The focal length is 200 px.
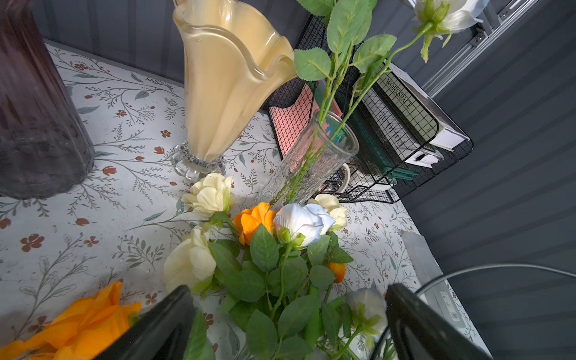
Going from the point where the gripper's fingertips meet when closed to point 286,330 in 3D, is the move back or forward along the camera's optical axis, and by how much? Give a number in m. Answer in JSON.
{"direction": "forward", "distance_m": 0.135}

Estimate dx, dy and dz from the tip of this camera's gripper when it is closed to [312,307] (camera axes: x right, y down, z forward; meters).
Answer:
(0.030, 0.096, 0.152)

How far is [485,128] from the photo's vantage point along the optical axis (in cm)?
55.1

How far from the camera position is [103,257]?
0.747ft

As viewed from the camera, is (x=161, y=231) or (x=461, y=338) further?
(x=161, y=231)

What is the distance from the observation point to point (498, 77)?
1.769ft

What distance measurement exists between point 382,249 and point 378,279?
8.3 centimetres

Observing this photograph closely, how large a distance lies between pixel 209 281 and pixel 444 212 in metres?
0.690

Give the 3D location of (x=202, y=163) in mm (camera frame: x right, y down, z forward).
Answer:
(-140, -25, 331)

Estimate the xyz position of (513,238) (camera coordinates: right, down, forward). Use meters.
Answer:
(0.550, 0.133, 0.490)

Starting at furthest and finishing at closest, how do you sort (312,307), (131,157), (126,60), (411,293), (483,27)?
(483,27)
(126,60)
(131,157)
(312,307)
(411,293)

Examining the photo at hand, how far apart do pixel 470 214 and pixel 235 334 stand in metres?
0.666

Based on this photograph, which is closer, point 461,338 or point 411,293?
point 461,338

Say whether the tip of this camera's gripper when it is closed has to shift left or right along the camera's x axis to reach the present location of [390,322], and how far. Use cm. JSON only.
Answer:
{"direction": "right", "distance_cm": 4.7}

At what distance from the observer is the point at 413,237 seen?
567 mm

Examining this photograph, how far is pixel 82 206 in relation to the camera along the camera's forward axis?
0.798ft

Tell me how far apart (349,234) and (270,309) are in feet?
0.888

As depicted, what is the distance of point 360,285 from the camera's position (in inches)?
15.66

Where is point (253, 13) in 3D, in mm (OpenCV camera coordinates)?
(-43, -199, 257)

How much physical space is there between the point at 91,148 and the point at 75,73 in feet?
0.623

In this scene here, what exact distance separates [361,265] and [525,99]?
1.842 ft

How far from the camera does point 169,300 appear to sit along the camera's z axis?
0.082 m

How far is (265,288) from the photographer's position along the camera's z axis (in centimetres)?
26.0

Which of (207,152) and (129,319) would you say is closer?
(129,319)

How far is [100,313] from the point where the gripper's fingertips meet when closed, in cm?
18.4

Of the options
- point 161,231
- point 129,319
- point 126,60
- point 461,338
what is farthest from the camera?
point 126,60

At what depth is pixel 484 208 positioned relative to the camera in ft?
1.770
